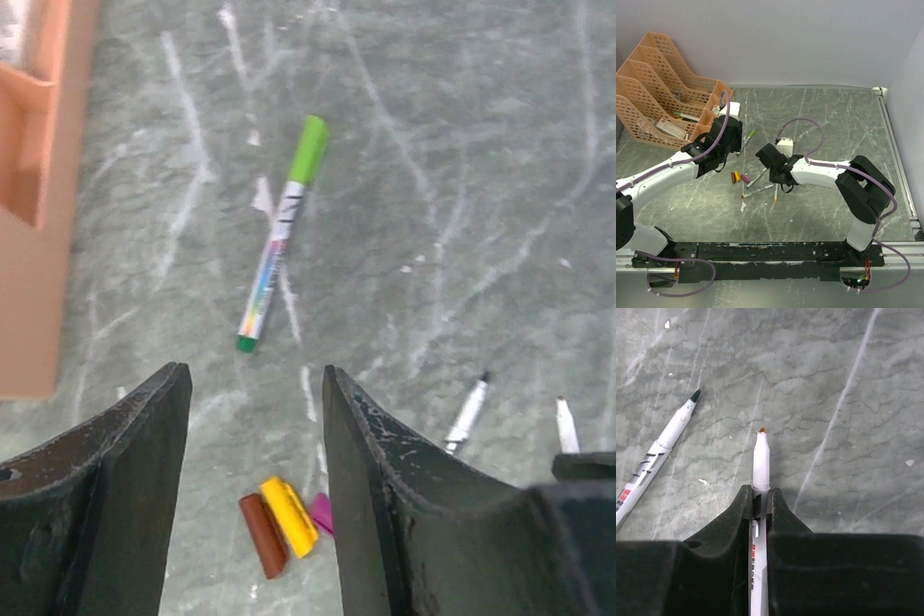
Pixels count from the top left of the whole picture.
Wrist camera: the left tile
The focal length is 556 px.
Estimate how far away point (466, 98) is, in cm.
33.6
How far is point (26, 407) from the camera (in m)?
0.303
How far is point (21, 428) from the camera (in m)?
0.301
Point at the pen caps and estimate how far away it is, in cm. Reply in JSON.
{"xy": [289, 512], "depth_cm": 28.6}
